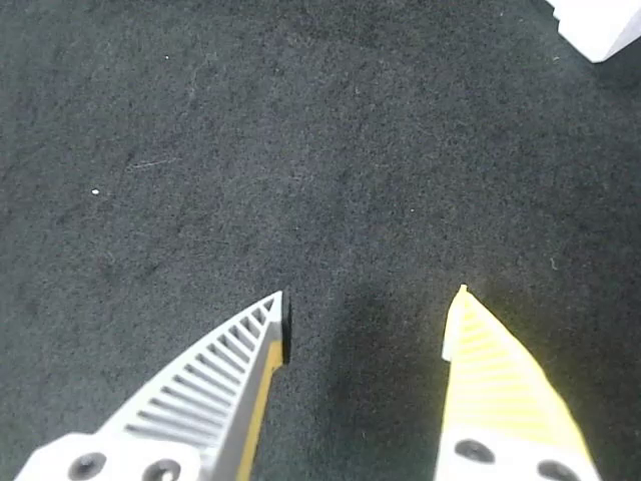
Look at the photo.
I need the actual distance from the spot at (617, 400) to the spot at (570, 316), not the on-screen one.
2.7 cm

Find the real distance, not the image one, between the spot at (462, 81) and the spot at (507, 308).
8.0 cm

The spot at (617, 400) is how far from the camera?
13.4 cm

the spot at (570, 316) vs the spot at (462, 81), which is further away
The spot at (462, 81)

Depth of the spot at (507, 308) from the viewer?
14.3 cm

What is the distance between the camera and the spot at (285, 192)?
16.1 cm

what is distance of the spot at (566, 187) to the camera
15.0 cm

